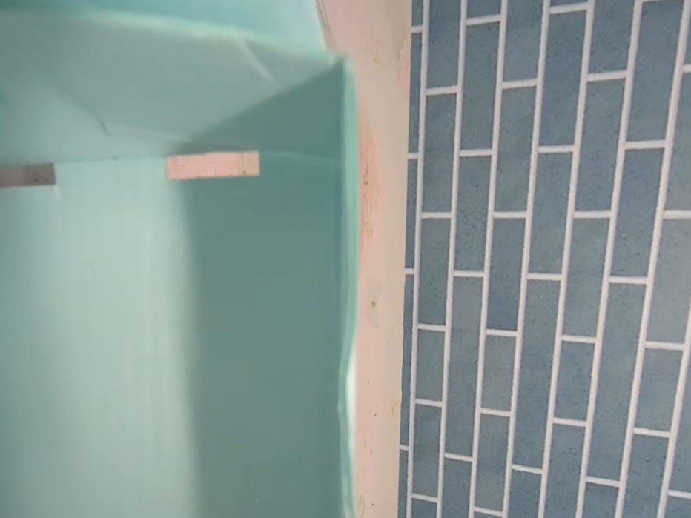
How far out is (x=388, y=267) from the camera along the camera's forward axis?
52.9 cm

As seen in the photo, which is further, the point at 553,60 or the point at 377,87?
the point at 553,60

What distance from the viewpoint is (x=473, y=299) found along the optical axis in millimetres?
600

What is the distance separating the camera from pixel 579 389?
562 mm

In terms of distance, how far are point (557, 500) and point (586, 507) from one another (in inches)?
1.28

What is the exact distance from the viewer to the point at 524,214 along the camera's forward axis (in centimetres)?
57.6

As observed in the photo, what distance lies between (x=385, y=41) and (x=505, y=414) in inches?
15.90

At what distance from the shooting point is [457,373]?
61.0 cm

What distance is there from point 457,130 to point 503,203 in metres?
0.093

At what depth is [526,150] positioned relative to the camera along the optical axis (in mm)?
574

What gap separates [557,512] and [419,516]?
174 millimetres

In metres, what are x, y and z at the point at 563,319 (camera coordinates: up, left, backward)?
(-0.066, -0.245, -0.565)

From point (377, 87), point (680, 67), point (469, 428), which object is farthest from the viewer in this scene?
point (469, 428)

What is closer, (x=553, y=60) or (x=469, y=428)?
(x=553, y=60)

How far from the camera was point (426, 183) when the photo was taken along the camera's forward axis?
24.20 inches

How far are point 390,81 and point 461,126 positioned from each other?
129mm

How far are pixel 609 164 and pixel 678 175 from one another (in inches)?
2.48

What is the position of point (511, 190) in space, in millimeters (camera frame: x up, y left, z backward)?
(66, -185, -581)

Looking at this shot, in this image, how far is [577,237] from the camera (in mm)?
557

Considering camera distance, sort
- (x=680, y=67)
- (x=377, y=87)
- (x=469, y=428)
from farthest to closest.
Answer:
(x=469, y=428), (x=680, y=67), (x=377, y=87)

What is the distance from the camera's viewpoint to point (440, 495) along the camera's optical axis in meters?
0.627

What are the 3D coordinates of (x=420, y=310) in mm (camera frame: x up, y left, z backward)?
(-64, -94, -624)
